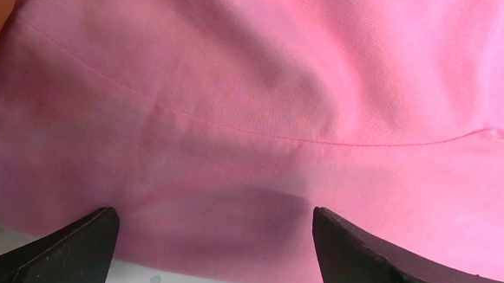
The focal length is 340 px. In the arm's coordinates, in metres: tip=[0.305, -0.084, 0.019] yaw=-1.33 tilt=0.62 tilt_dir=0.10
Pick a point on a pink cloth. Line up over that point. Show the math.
Pink cloth: at (218, 93)
Going straight down, the gripper lands at: (212, 207)
Error right in the picture ≈ 0.002 m
Error up in the picture ≈ 0.052 m
Picture right, in the arm's axes = (cos(yaw), sin(yaw)) = (cos(-1.33), sin(-1.33)) = (0.238, -0.971)
Picture up, in the arm's axes = (-sin(yaw), cos(yaw)) = (0.971, 0.238)
Move = error right × picture right + error up × picture up = 0.002 × (0.238, -0.971) + 0.052 × (0.971, 0.238) = (0.051, 0.010) m
Goal = tip + move = (0.305, -0.084) + (0.051, 0.010) = (0.356, -0.074) m
Distance to move = √(0.051² + 0.010²) = 0.052 m
Lined up before the move (within 0.02 m)? 0.052 ≥ 0.02, so no
